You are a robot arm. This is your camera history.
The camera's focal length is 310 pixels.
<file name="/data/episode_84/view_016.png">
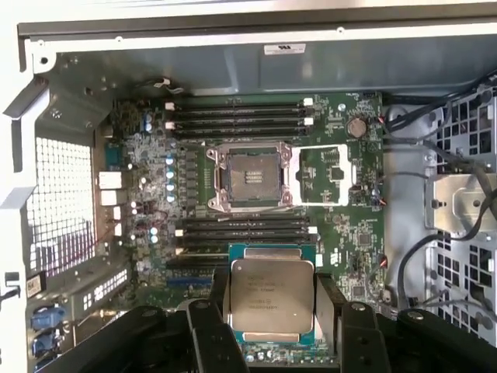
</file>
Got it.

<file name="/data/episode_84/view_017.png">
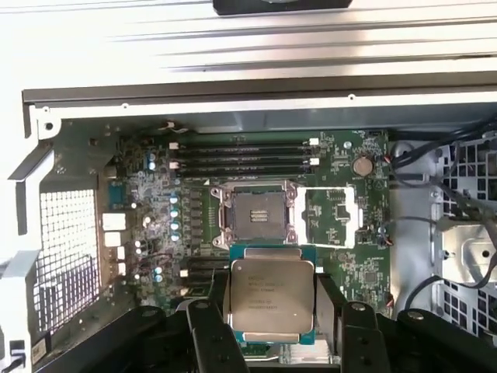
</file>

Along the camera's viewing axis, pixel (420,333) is 99 mm out.
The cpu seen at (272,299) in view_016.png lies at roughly 159 mm from the camera.
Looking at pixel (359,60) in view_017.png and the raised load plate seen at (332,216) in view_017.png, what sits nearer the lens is pixel (359,60) in view_017.png.
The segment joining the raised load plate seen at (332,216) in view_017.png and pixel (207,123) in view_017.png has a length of 167 mm.
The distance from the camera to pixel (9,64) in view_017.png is 188 mm.
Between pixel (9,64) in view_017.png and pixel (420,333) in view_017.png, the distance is 256 mm.
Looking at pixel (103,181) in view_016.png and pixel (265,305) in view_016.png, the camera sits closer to pixel (265,305) in view_016.png.
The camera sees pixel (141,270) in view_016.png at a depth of 349 mm.
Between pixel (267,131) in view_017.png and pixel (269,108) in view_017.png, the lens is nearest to pixel (269,108) in view_017.png.
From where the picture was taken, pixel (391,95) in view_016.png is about 346 mm away.
